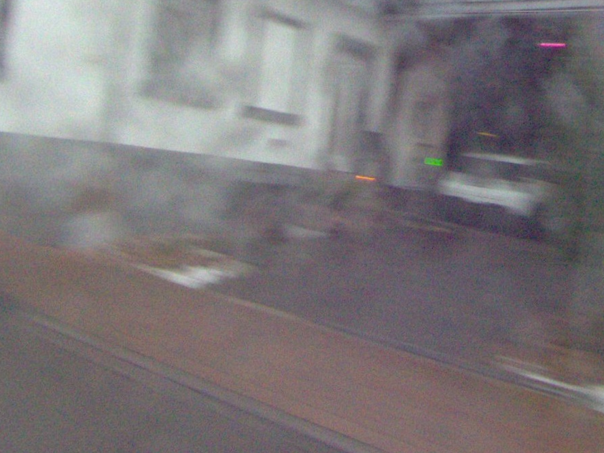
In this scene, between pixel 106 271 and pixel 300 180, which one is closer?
pixel 106 271

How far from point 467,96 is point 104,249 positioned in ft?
32.1

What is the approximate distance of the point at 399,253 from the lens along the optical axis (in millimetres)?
9562

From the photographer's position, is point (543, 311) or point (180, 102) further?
point (180, 102)

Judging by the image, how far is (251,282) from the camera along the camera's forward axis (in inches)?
311

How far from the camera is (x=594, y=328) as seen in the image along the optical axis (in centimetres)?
667

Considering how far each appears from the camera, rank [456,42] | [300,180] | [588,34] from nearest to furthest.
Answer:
[588,34], [300,180], [456,42]

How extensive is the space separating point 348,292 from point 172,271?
6.75 ft

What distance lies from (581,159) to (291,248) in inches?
196

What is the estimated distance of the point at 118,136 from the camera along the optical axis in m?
8.91

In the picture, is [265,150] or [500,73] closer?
[265,150]

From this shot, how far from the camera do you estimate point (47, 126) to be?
898cm

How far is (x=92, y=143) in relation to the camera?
8610 millimetres

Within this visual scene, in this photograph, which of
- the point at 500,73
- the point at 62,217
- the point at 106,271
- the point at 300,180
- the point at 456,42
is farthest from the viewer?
the point at 500,73

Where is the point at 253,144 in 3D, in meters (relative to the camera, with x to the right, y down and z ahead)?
(-0.74, -1.25, 10.67)

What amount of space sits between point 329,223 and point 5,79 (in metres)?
5.02

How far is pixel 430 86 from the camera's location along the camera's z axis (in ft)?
46.3

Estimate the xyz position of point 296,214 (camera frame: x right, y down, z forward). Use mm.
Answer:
(-65, -194, 11542)

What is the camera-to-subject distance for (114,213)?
895 centimetres

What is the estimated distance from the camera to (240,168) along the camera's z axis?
10.5m

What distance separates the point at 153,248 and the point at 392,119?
6.09 m

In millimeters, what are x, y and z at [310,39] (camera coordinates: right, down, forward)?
(145, -3051, 11279)

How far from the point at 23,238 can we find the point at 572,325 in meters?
6.61
